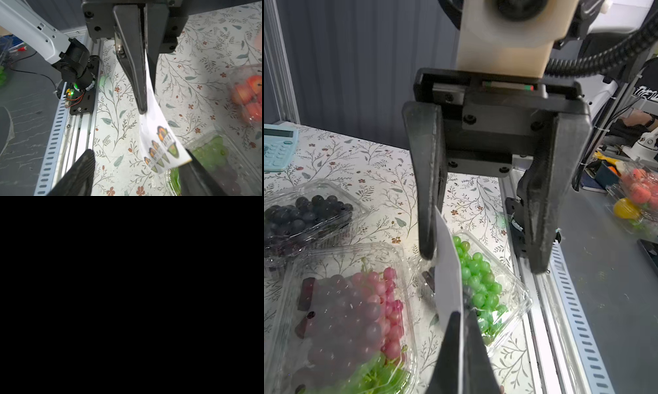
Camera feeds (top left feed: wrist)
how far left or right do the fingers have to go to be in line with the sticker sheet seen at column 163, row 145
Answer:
Looks like 0.015 m to the right.
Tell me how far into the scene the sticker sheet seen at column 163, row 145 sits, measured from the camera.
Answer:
I'd say 0.086 m.
